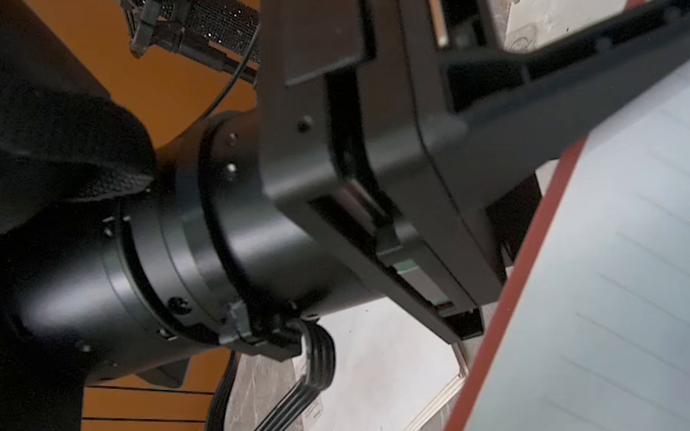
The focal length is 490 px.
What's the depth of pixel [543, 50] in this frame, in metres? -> Estimated at 0.081 metres.
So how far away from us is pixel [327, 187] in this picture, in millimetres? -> Depth: 85 millimetres.
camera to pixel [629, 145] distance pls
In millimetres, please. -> That's 87 millimetres.
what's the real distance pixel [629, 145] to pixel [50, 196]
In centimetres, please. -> 13.3 centimetres
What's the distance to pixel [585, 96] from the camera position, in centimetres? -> Roughly 8.1 centimetres.
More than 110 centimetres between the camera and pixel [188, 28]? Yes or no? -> no
